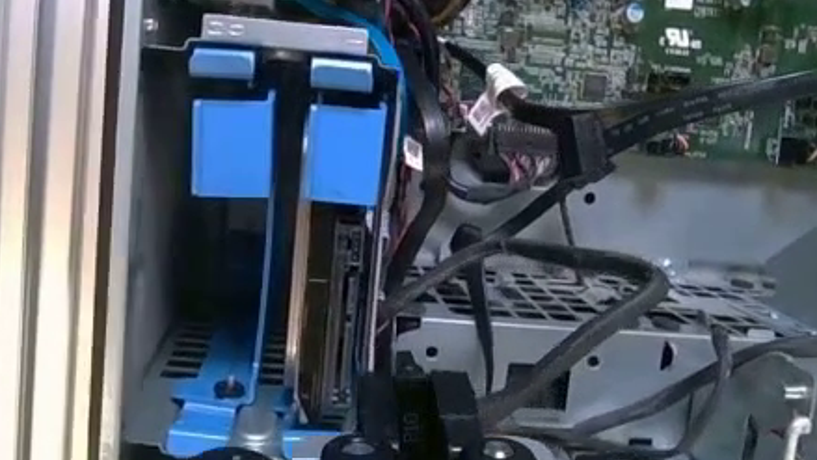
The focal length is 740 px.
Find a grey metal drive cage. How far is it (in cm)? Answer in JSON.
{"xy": [254, 28], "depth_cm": 19.4}
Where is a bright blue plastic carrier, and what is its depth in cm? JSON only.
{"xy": [347, 157], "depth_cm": 19.9}
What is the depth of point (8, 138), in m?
0.343
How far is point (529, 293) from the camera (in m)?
0.314
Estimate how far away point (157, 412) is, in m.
0.219
